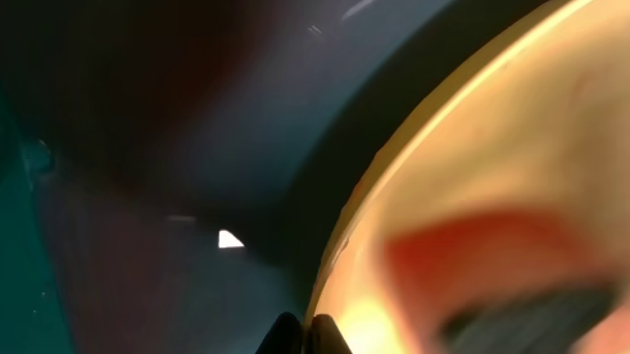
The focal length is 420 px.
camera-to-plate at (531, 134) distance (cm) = 10.3
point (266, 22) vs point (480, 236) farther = point (480, 236)
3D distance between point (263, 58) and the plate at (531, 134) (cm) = 6.8
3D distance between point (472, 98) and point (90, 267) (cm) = 9.7
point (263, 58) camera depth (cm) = 8.1
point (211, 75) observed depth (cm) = 8.1
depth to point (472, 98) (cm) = 9.5
